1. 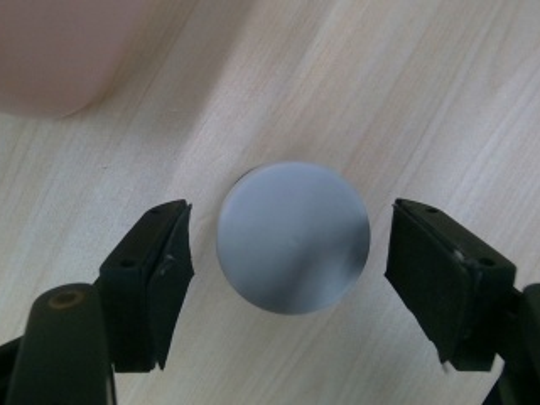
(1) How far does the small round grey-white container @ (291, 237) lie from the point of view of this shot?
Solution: 9.1 centimeters.
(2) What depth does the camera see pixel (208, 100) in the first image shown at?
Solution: 14.2 centimeters.
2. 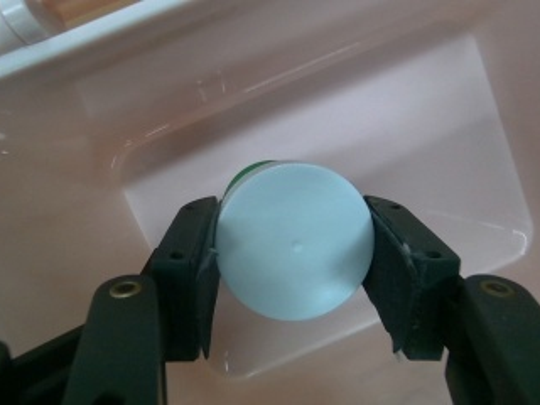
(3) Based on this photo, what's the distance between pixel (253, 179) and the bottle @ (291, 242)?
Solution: 1.8 centimeters.
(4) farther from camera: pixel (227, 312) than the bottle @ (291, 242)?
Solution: Yep.
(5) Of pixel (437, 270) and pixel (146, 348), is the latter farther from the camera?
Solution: Nope.
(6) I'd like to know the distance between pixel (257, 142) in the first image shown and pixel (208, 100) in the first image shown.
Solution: 2.5 centimeters.
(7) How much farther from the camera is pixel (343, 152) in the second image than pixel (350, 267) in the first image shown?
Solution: 10.6 centimeters.
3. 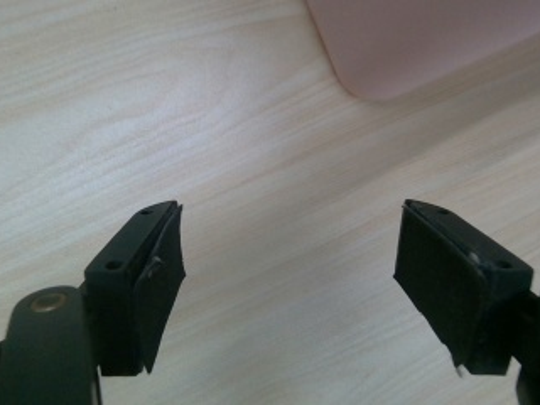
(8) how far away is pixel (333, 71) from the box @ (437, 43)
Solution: 6.4 centimeters.
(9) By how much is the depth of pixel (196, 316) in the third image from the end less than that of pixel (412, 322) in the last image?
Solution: 5.8 centimeters.
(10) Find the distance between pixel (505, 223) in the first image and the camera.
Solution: 16.1 centimeters.
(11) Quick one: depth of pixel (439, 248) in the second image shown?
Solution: 7.8 centimeters.
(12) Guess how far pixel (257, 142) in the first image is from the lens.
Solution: 14.6 centimeters.
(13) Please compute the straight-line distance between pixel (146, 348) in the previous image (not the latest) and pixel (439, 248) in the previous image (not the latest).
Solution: 6.1 centimeters.
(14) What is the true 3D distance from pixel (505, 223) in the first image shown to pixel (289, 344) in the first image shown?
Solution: 10.7 centimeters.
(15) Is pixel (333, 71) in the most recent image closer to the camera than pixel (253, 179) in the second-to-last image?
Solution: Nope.
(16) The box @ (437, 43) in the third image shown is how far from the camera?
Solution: 20.4 centimeters.
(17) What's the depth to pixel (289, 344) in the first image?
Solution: 15.7 centimeters.
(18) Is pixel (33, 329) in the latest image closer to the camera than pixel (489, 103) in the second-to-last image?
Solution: Yep.
